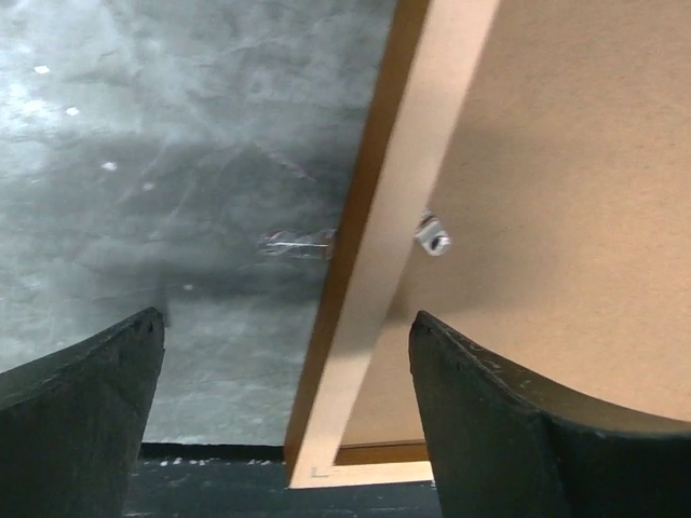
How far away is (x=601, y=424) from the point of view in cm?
6.5

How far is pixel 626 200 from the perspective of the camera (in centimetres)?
15.9

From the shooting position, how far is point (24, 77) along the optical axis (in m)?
0.10

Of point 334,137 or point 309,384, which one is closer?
point 334,137

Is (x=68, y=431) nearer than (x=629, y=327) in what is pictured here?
Yes

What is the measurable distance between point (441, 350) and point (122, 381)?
79 millimetres

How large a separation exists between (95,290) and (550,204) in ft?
0.47

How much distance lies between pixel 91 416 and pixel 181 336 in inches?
2.34

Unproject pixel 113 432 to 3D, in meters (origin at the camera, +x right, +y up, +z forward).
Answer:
(-0.056, -0.042, 0.106)

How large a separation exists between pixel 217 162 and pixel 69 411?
7.0cm

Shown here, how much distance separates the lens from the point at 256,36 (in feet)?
0.35

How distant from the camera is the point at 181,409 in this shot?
174mm

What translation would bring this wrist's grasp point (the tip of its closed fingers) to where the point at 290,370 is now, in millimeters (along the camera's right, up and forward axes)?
(-1, -24, 27)

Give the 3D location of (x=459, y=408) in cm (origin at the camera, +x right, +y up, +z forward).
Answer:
(2.4, -3.3, 10.4)

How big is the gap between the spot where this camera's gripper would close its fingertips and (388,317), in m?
0.04

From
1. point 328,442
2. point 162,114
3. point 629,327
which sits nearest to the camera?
point 162,114

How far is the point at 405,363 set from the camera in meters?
0.18

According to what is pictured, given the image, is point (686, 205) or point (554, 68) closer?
point (554, 68)

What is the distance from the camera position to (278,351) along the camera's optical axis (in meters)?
0.17

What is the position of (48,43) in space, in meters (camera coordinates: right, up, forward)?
(-0.066, 0.048, 0.098)

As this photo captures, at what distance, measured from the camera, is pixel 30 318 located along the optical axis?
135 mm

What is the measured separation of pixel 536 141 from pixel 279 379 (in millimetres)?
119

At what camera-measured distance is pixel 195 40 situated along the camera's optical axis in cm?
10.5

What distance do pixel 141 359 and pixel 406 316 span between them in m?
0.09

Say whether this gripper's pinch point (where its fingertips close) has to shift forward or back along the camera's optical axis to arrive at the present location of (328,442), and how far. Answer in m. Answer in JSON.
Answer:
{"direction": "forward", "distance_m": 0.029}

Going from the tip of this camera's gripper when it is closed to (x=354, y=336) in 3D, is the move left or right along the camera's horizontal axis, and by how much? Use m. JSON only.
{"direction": "right", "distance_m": 0.022}

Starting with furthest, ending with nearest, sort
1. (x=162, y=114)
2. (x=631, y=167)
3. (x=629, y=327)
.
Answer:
(x=629, y=327) > (x=631, y=167) > (x=162, y=114)
